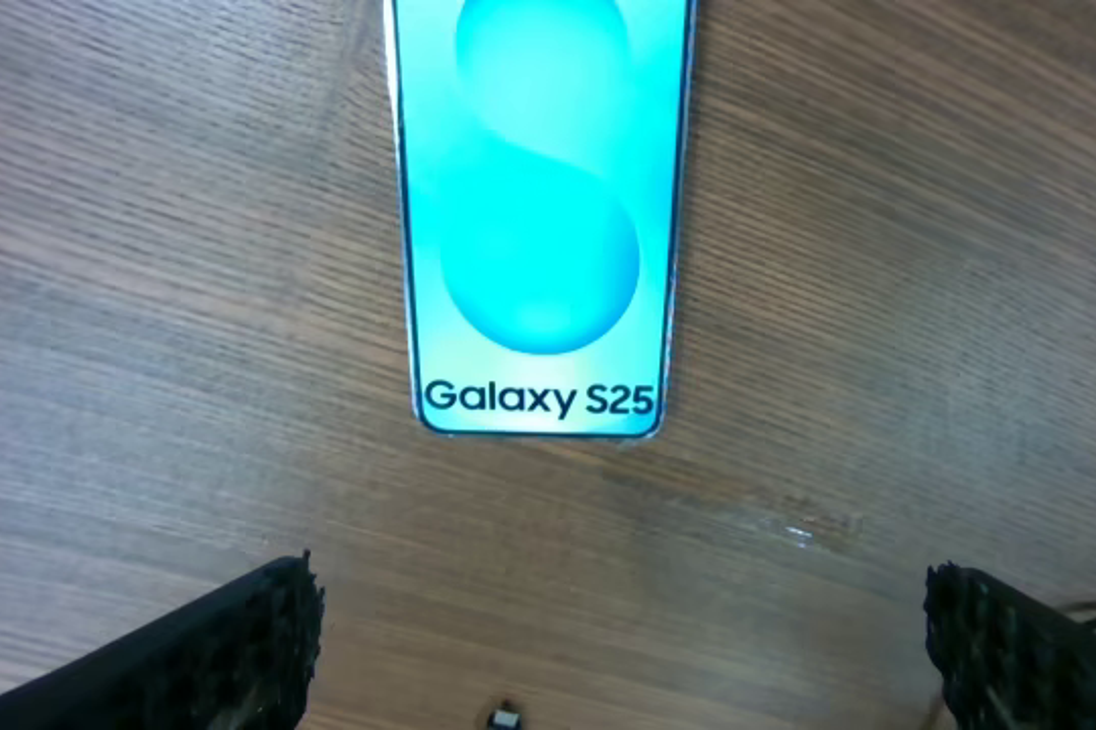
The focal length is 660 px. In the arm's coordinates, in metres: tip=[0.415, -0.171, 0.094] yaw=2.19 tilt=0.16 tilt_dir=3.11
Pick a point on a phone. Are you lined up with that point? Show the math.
Phone: pixel (538, 84)
Going straight down, the gripper lands at: (601, 374)
Error right in the image ≈ -0.014 m
Error up in the image ≈ 0.075 m
Image right, in the arm's axes = (cos(yaw), sin(yaw)) = (cos(2.19), sin(2.19)) = (-0.580, 0.814)
Image up, in the arm's axes = (-sin(yaw), cos(yaw)) = (-0.814, -0.580)
Move = error right * image right + error up * image up = -0.014 * (-0.580, 0.814) + 0.075 * (-0.814, -0.580) = (-0.053, -0.055) m
New position = tip + move = (0.415, -0.171) + (-0.053, -0.055) = (0.362, -0.226) m
Distance to move = sqrt((-0.053)^2 + (-0.055)^2) = 0.076 m
Lined up (within 0.02 m)? 0.076 >= 0.02, so no
